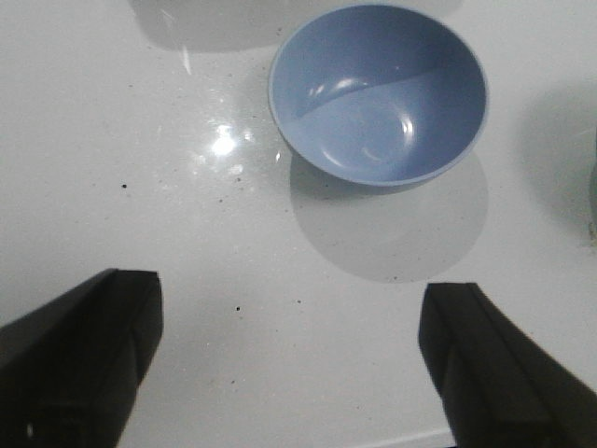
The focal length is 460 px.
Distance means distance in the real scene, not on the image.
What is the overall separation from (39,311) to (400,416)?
229 millimetres

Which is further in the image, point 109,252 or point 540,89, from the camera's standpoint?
point 540,89

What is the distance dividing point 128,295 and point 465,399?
68 millimetres

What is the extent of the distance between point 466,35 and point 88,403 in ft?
1.25

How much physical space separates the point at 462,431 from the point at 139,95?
1.072 feet

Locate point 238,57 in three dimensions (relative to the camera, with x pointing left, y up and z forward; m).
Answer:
(0.048, 0.115, 0.361)

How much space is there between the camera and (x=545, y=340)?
0.911 ft

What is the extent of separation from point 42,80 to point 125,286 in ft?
1.04

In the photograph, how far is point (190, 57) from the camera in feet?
1.19

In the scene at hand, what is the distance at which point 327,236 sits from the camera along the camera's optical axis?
0.994 ft

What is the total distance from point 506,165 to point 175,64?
10.14 inches

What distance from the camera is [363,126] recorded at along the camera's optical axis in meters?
0.33

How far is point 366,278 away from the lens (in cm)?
29.2

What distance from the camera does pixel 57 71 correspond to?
1.167 feet

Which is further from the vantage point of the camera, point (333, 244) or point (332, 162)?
point (332, 162)

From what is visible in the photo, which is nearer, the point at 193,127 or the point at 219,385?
the point at 219,385

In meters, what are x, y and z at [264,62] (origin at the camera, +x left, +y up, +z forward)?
(0.027, 0.111, 0.360)

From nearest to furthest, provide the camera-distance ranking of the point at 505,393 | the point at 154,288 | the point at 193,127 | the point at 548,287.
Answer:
the point at 505,393 → the point at 154,288 → the point at 548,287 → the point at 193,127

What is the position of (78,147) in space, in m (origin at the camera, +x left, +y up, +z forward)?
(0.158, 0.040, 0.329)

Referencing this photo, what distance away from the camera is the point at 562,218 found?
1.007ft

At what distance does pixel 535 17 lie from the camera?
1.233ft

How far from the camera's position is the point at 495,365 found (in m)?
0.08

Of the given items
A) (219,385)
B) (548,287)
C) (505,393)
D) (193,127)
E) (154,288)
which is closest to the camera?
(505,393)
